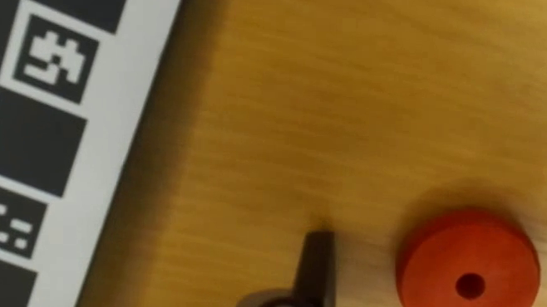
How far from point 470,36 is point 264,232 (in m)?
0.07

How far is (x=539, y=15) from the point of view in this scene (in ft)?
0.45

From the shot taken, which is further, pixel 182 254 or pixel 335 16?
pixel 182 254

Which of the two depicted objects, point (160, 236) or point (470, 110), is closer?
point (470, 110)

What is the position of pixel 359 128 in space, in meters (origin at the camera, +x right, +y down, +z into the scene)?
(0.022, -0.006, 0.152)

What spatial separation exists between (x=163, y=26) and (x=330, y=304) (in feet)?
0.23

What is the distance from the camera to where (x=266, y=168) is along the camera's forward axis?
15.9cm

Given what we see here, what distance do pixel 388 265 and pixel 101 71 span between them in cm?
8.7

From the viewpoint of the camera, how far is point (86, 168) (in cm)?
15.0

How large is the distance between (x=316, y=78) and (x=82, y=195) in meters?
0.06

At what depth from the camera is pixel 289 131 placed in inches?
6.09

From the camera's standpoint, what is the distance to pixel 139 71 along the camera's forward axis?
14.2 centimetres

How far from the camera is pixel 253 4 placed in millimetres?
145

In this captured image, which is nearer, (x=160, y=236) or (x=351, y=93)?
(x=351, y=93)

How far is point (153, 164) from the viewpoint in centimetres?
16.3

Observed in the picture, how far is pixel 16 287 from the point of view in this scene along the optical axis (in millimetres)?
159

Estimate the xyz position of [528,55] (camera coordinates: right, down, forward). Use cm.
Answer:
(6.1, -2.4, 13.9)

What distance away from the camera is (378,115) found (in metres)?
0.15

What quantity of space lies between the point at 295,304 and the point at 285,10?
0.07 meters

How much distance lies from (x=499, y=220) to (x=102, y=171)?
3.84 inches

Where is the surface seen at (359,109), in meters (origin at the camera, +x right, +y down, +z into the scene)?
(0.021, -0.011, 0.150)
